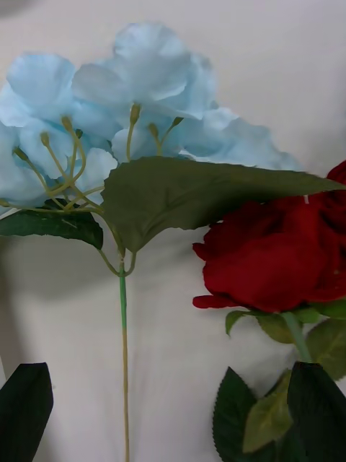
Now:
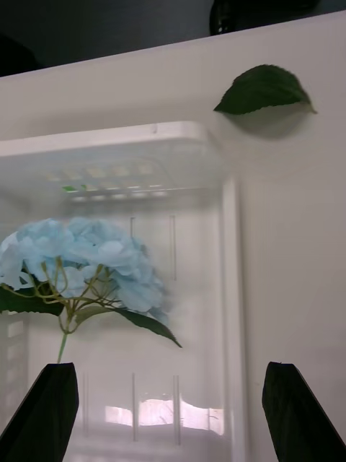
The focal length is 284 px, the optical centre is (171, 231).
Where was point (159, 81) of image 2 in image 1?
out of view
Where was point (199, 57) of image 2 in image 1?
out of view
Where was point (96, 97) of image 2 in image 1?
out of view
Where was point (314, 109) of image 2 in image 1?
out of view
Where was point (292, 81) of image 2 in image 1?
out of view
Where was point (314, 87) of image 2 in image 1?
out of view
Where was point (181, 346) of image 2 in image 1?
out of view
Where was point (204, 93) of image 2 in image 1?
out of view
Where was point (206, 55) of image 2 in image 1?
out of view
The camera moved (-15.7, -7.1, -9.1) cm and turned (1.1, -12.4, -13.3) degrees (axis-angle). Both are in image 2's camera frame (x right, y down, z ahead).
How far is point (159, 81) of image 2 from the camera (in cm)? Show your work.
Match in image 1: out of view, so can't triangulate
Estimated depth ≈ 35.3 cm
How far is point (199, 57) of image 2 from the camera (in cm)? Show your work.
Match in image 1: out of view, so can't triangulate
Estimated depth ≈ 34.8 cm
